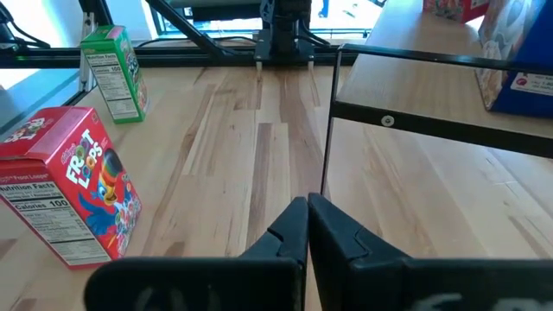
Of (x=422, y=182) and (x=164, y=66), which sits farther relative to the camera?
(x=164, y=66)

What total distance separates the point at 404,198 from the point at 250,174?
0.177 m

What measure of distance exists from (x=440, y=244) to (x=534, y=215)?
0.116m

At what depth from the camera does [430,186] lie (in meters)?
0.322

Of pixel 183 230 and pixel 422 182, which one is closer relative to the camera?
pixel 183 230

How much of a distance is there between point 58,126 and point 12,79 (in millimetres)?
537

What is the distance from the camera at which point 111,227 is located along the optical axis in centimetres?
23.6

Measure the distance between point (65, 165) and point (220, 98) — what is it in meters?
0.318

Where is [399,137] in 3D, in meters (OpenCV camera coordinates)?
(0.165, -0.026, 0.393)

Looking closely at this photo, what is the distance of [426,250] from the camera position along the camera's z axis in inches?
10.16

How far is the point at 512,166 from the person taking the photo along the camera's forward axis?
1.136 ft

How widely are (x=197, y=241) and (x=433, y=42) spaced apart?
29.6 centimetres

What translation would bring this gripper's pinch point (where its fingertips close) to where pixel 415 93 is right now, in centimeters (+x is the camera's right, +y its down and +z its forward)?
(7.7, -6.0, 7.4)

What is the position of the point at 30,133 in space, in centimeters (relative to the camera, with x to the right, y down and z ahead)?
(-17.2, -1.6, 19.0)

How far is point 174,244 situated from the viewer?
10.41 inches

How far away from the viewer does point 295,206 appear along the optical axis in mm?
90

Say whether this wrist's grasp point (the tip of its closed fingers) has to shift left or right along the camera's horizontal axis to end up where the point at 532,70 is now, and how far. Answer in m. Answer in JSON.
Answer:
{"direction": "right", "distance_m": 0.117}

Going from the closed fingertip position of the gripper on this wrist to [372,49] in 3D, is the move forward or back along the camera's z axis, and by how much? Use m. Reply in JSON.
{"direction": "forward", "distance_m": 0.044}

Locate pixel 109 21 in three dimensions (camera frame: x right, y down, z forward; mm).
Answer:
(-338, -265, 545)

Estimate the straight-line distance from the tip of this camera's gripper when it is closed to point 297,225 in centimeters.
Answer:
3.4

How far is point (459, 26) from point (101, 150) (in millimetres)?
382

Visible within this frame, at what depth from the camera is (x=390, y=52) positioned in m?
0.150

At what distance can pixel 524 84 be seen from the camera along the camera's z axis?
0.149 metres

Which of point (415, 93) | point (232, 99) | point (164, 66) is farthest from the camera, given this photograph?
point (164, 66)

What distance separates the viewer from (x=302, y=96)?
49.2cm

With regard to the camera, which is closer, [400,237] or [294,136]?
[400,237]

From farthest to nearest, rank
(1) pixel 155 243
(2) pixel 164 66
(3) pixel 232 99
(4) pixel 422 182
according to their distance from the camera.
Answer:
(2) pixel 164 66 > (3) pixel 232 99 > (4) pixel 422 182 > (1) pixel 155 243
